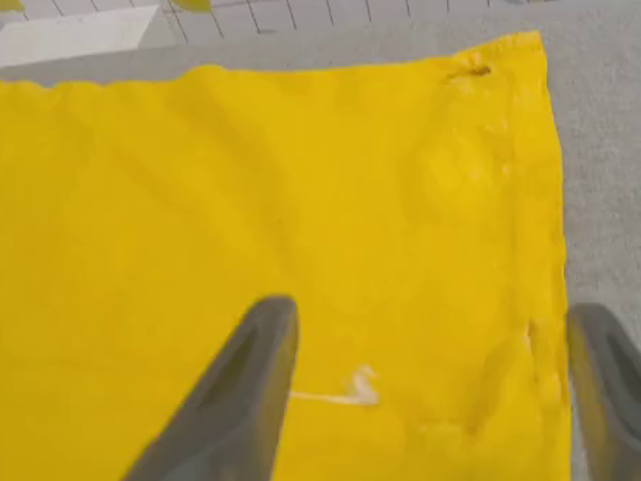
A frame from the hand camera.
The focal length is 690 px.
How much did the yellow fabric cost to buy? The photo can't tell us what the fabric cost.
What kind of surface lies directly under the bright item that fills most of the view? A grey surface
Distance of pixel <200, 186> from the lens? about 271 mm
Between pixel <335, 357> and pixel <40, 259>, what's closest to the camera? pixel <335, 357>
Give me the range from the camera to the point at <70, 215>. about 275 mm
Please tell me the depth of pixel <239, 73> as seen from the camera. about 312 mm
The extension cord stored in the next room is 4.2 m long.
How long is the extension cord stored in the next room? The extension cord is 4.2 m long.
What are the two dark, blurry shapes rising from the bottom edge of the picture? The gripper's fingers
